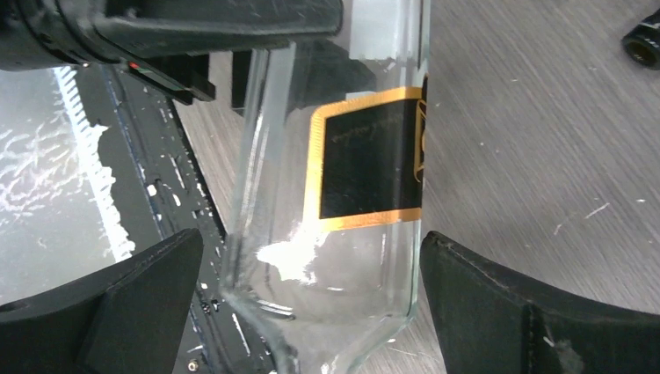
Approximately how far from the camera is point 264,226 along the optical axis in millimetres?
132

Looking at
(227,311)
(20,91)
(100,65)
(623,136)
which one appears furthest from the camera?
(20,91)

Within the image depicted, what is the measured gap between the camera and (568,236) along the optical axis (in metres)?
0.26

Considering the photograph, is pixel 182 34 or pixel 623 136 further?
pixel 623 136

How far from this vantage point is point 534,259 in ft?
0.88

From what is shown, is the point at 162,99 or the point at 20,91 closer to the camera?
the point at 162,99

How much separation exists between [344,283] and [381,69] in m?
0.07

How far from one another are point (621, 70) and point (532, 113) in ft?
0.19

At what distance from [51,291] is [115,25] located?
87 mm

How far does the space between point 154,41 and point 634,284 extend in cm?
30.4

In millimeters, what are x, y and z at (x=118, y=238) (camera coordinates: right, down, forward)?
(-221, 54, 386)

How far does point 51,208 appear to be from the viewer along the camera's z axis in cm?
42.2

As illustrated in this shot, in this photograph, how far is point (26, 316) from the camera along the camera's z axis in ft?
0.21

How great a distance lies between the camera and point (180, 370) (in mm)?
344

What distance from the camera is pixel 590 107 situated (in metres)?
0.27

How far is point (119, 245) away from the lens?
0.38 meters

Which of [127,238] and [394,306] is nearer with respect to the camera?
[394,306]

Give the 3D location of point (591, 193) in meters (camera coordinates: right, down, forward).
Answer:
(0.176, 0.004, 0.260)

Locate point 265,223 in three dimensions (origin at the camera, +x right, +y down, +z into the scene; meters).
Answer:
(-0.022, 0.013, 0.132)

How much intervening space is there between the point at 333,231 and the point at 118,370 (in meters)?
0.07

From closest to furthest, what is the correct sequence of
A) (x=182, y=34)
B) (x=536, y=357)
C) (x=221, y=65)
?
(x=536, y=357), (x=182, y=34), (x=221, y=65)

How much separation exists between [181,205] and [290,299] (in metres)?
0.27

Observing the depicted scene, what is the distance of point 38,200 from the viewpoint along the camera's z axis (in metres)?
0.43
